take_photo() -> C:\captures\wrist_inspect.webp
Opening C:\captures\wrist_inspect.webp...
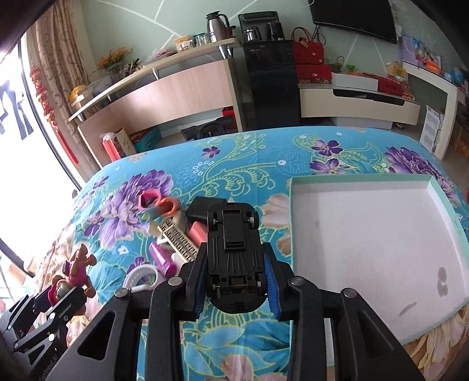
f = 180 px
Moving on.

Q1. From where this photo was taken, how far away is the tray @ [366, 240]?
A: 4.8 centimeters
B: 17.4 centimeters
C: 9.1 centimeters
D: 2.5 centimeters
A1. B

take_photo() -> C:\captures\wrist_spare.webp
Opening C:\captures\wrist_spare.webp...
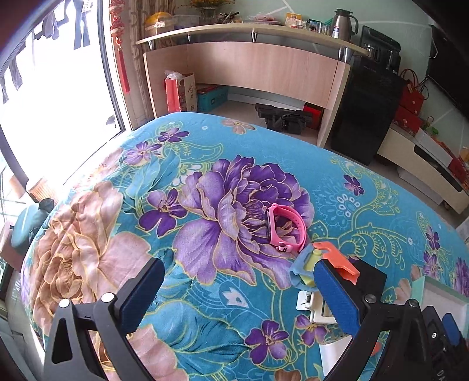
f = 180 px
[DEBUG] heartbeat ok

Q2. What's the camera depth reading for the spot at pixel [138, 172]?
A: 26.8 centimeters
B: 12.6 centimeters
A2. A

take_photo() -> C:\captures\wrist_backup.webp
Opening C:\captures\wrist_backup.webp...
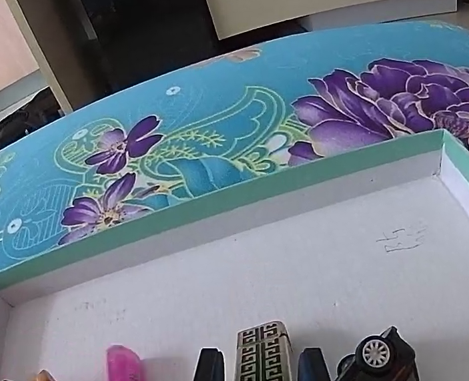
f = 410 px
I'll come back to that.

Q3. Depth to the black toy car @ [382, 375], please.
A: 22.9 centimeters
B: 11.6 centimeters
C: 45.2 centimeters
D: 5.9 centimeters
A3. B

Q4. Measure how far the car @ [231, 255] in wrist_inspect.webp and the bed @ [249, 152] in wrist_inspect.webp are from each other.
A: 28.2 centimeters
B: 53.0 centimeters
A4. A

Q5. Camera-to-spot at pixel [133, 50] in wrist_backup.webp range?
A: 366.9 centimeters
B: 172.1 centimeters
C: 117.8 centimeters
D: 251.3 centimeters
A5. C

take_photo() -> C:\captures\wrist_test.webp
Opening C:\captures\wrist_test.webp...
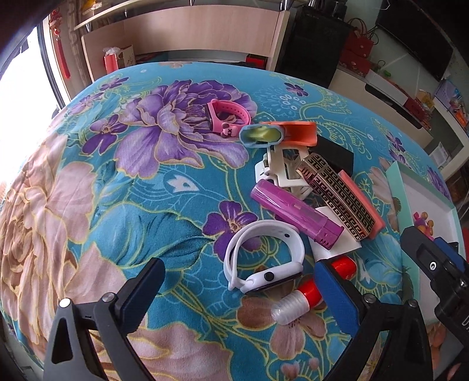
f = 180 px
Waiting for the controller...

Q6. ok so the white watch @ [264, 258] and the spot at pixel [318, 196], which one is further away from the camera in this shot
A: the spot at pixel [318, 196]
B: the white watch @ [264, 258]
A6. A

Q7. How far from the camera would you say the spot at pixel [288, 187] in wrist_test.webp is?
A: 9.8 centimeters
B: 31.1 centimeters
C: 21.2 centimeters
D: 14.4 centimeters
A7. D

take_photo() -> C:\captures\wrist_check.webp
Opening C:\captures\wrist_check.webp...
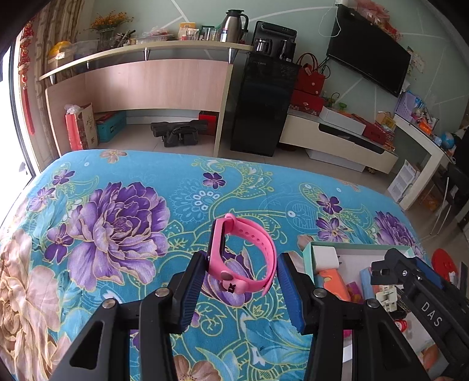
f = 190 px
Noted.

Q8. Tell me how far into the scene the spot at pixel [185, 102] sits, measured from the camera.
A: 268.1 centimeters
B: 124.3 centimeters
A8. B

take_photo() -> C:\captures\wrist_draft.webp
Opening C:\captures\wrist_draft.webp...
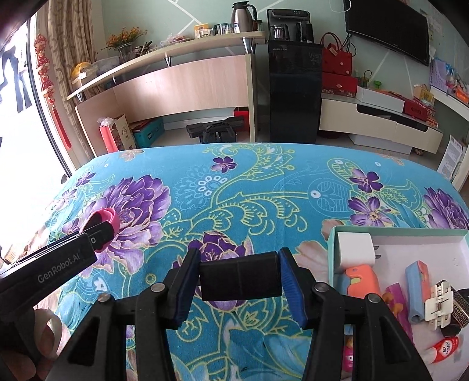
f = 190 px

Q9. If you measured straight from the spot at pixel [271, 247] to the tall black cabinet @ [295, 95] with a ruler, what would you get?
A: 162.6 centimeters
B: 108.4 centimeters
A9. B

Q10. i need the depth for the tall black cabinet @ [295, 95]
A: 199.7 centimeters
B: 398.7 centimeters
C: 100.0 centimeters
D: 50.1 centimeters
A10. C

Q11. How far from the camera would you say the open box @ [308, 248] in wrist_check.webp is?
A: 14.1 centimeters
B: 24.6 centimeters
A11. B

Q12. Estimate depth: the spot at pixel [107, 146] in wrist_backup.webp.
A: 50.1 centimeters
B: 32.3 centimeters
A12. B

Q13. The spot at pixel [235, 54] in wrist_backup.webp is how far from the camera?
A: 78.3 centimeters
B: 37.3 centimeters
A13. B

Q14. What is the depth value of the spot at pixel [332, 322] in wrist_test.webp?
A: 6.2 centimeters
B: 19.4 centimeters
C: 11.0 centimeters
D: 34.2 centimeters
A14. C

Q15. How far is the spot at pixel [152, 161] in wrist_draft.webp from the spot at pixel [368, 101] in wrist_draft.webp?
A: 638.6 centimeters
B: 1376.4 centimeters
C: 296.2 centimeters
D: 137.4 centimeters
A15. D

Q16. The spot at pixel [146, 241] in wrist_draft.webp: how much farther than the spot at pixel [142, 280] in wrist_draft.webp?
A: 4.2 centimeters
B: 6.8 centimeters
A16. A

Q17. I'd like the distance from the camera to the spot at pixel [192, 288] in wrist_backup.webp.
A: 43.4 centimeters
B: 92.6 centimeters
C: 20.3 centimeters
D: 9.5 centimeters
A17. C

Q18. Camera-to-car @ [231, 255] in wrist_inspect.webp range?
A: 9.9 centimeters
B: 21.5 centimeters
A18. A

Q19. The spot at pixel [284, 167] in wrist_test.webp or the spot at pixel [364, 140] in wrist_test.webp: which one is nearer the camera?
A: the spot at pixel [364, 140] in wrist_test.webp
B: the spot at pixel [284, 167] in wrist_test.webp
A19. B

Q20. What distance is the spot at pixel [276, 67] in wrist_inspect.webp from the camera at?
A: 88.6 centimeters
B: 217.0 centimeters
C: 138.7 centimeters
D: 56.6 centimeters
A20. A

